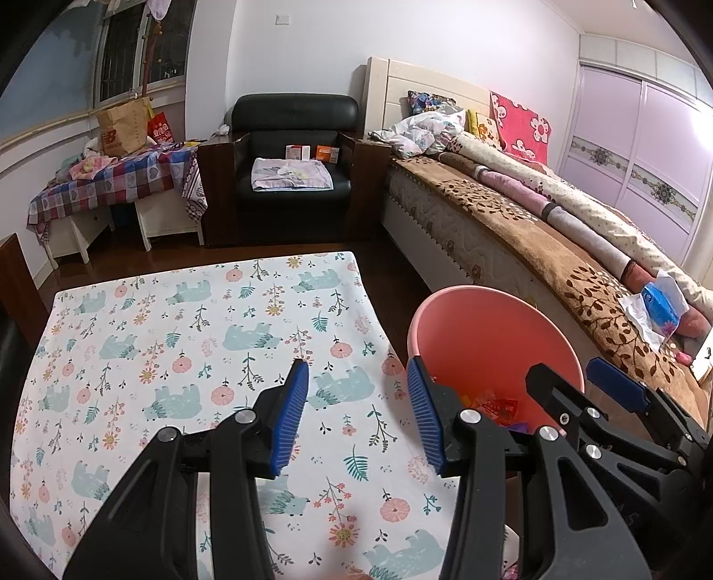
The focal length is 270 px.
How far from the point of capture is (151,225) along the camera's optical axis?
44.32 inches

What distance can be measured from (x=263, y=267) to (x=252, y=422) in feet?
1.033

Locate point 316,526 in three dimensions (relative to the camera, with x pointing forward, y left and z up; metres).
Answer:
(0.143, 0.029, -0.166)

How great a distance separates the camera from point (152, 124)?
113.4 cm

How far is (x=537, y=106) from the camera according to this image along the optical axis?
168.5cm

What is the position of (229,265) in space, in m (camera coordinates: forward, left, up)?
(0.350, 0.177, 0.040)

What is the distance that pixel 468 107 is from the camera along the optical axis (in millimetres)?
1563

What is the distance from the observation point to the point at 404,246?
1208mm

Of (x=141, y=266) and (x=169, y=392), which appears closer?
(x=169, y=392)

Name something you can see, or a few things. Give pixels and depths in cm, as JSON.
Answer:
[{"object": "cloth", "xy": [178, 339], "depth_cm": 25.8}]

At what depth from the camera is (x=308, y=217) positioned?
1.256 m

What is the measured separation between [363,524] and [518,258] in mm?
635

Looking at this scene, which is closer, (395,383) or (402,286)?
(395,383)

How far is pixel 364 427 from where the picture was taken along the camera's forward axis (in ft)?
0.708

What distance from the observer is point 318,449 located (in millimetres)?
196

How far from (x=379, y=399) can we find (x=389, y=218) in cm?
121.4

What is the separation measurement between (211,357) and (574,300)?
0.629 meters
